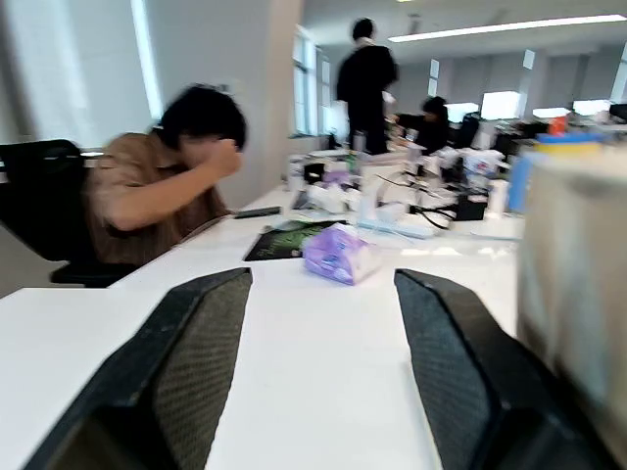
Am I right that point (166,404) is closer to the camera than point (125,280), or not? Yes.
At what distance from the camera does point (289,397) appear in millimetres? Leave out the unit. 288
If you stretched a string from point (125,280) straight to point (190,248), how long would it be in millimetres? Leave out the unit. 182
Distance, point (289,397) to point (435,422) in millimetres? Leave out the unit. 247
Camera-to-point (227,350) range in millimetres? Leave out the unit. 81
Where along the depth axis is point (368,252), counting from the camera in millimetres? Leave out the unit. 527
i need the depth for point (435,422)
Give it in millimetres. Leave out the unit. 69
